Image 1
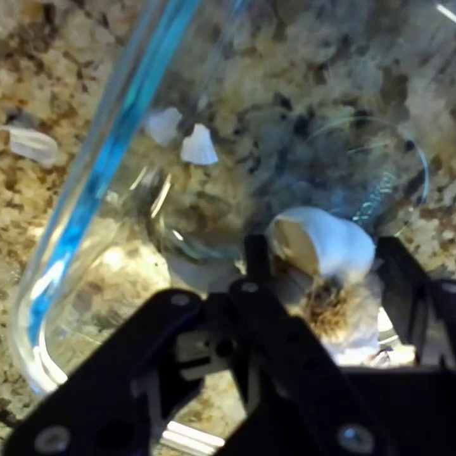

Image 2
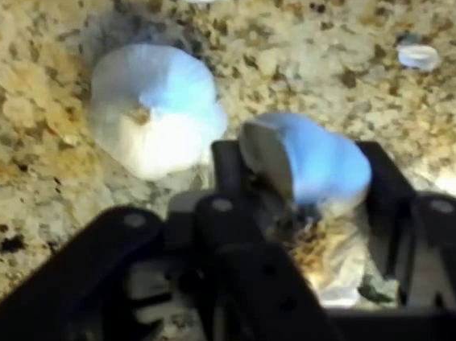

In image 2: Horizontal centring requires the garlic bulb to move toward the right.
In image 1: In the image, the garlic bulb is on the right.
